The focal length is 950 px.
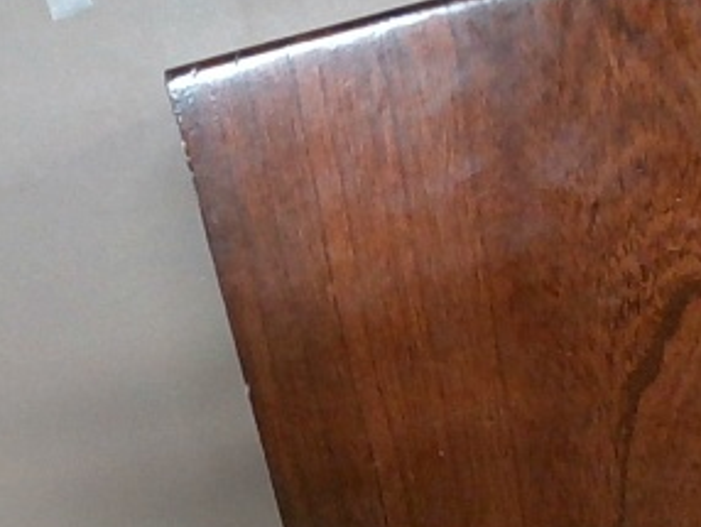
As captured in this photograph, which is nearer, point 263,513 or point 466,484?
point 466,484

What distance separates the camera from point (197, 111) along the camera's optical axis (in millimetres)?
317

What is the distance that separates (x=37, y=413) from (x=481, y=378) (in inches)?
11.81

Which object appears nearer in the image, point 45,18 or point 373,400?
point 373,400

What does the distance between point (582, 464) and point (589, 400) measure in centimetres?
2.3

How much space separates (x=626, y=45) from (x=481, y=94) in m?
0.05

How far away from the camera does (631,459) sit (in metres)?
0.35

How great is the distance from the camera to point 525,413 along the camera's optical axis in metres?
0.34

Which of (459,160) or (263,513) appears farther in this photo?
(263,513)

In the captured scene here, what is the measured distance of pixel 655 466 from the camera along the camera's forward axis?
0.35 meters

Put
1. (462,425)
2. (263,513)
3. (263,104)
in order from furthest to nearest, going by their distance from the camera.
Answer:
(263,513) → (462,425) → (263,104)

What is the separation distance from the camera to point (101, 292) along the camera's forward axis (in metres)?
0.53

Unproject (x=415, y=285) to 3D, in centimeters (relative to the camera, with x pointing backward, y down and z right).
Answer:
(-33.2, 0.8, 2.1)

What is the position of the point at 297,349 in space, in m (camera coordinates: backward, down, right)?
(-0.330, 0.030, -0.019)

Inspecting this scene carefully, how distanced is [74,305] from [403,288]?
0.26 m

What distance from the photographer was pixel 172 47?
516mm

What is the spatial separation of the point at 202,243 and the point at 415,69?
23.7 centimetres

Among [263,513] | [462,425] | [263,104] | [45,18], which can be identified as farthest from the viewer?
[263,513]

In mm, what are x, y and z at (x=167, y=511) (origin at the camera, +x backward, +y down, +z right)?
(-545, 145, -108)

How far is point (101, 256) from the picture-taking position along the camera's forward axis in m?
0.52

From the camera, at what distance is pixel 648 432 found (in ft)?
1.14

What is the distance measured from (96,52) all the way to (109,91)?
0.87 inches

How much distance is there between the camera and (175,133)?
52.1 cm
